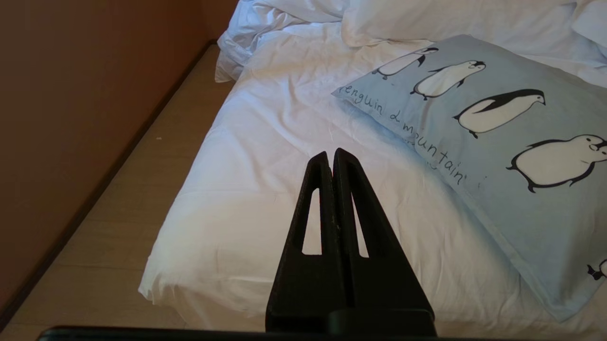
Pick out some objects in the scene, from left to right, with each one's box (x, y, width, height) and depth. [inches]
- white blanket: [139, 23, 468, 317]; 18.8 in
- blue penguin pillow: [333, 36, 274, 285]; 16.9 in
- white pillow: [342, 0, 265, 67]; 33.6 in

